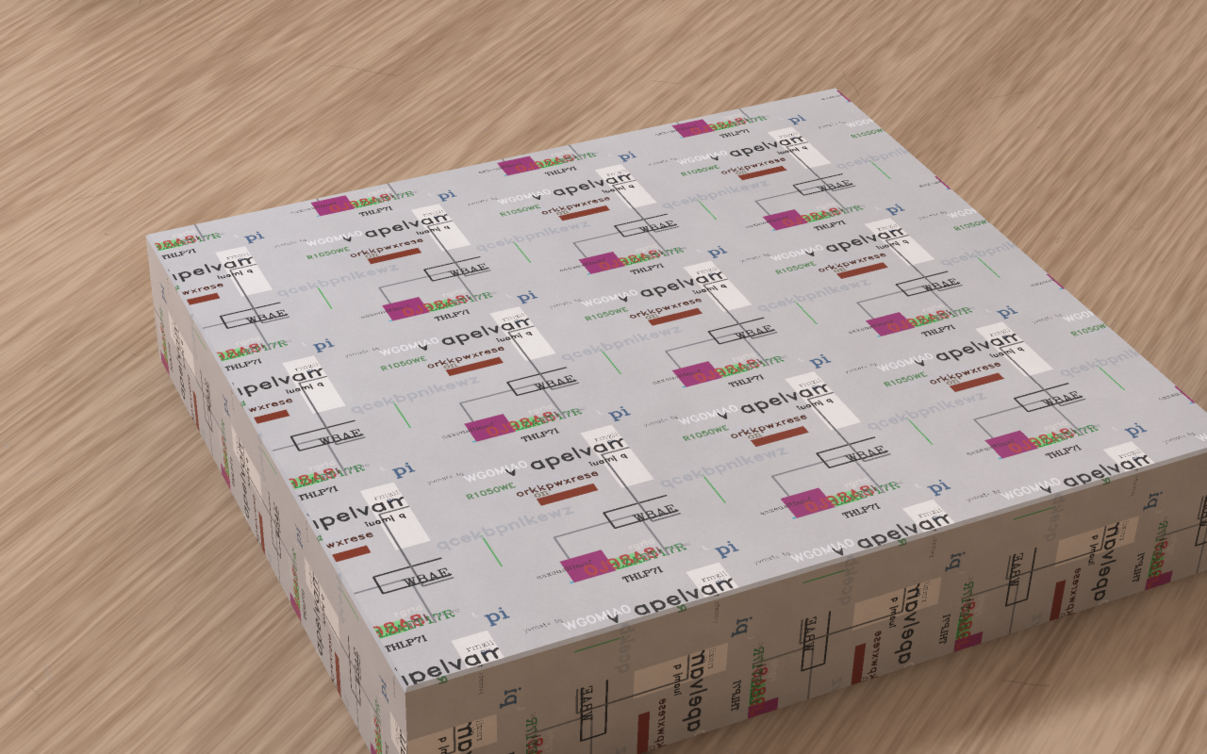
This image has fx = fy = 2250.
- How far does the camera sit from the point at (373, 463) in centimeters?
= 53.7
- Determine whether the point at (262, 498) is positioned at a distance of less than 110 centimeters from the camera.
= yes
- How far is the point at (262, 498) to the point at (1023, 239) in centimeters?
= 27.2
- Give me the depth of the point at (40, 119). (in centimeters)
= 75.5
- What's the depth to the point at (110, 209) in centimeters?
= 70.9
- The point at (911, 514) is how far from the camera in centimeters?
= 52.5
